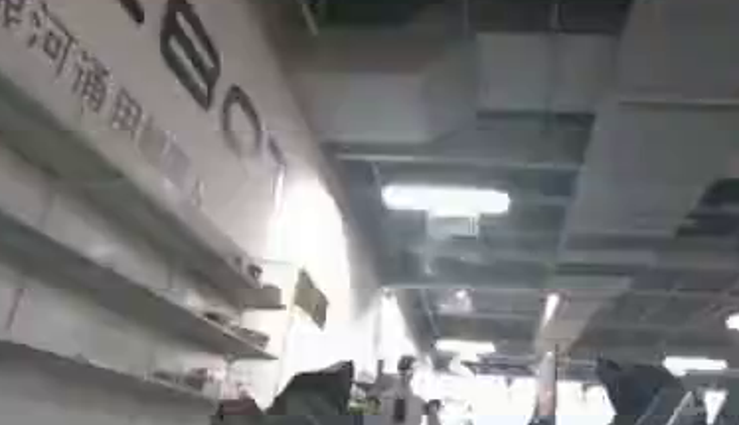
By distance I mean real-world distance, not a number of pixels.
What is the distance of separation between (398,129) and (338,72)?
0.789 meters

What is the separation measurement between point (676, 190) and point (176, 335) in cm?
384.9

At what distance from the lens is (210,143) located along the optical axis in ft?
12.657

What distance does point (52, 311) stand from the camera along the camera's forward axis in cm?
256.8

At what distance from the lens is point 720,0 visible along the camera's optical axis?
3160mm

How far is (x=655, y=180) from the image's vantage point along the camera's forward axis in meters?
4.962

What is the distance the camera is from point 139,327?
3.202 meters

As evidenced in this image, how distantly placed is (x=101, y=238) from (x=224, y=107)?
4.630 ft

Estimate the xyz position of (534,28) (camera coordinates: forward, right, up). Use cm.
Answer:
(452.4, 116.8, 129.5)

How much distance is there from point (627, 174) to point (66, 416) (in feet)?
13.411

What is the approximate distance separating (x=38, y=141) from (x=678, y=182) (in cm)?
437.5

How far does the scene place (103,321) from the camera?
9.543 ft

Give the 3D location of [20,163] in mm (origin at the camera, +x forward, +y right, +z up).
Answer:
(2298, -1134, 161)

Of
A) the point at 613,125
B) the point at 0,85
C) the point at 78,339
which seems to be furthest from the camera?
the point at 613,125

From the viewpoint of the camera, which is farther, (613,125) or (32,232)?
(613,125)

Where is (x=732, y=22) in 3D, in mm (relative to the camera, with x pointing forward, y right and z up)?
(3281, 1934, 1016)

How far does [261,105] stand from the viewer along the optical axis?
457.1 cm

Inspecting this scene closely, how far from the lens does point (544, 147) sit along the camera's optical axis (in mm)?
5645

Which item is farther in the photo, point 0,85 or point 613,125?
point 613,125

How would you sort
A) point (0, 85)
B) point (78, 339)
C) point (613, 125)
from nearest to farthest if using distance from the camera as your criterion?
point (0, 85) < point (78, 339) < point (613, 125)

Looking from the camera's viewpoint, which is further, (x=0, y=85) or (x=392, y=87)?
(x=392, y=87)

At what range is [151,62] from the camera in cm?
320.2

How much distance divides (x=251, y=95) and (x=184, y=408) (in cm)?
196.3
